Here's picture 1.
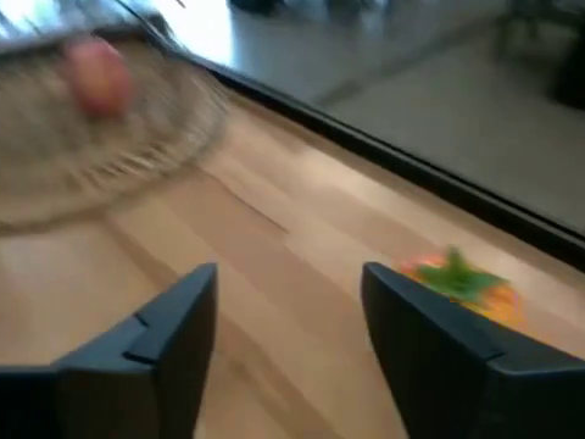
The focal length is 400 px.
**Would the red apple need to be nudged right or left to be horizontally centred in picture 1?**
right

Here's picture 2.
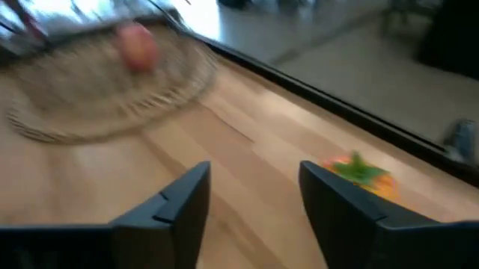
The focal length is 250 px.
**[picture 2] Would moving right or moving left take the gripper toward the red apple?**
left

